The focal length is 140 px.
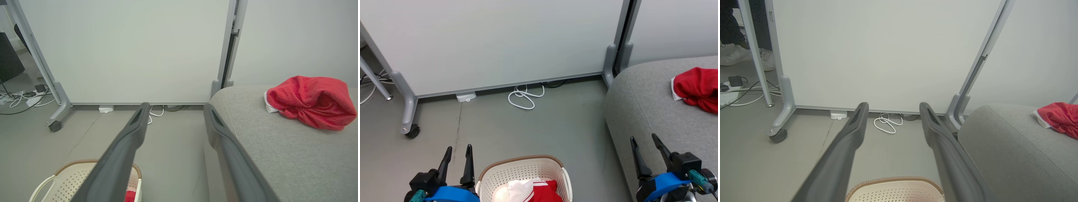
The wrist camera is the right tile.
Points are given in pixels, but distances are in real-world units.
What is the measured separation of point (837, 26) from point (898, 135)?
0.61 m

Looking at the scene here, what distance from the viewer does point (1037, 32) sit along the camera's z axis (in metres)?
0.71

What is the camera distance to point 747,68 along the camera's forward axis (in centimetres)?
110.3

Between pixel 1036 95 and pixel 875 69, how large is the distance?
3.846ft

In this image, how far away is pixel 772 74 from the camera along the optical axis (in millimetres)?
1109

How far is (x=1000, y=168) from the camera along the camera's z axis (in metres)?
0.44

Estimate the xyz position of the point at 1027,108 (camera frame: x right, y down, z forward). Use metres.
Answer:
(0.547, 0.050, 0.564)

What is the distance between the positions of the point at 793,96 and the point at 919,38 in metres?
0.69

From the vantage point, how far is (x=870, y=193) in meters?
0.40

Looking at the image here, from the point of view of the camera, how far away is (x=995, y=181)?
45.3 cm

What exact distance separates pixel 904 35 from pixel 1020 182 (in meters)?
0.67

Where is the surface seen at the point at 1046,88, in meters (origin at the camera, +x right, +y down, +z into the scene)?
(1.073, -0.057, 0.948)

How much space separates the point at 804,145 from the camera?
610 millimetres

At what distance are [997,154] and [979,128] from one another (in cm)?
11.6

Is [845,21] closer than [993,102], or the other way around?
[845,21]

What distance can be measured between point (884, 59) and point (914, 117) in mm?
462

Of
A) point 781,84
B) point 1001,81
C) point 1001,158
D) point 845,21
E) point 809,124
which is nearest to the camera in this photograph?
point 1001,158

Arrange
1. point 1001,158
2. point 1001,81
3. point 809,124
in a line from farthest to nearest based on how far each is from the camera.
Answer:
point 1001,81
point 809,124
point 1001,158

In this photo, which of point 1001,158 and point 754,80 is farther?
point 754,80

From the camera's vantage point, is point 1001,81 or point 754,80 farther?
point 754,80

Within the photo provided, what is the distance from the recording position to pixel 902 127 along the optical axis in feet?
2.79

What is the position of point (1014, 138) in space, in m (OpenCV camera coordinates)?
(0.376, 0.137, 0.434)

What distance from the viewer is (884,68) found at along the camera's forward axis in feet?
2.27
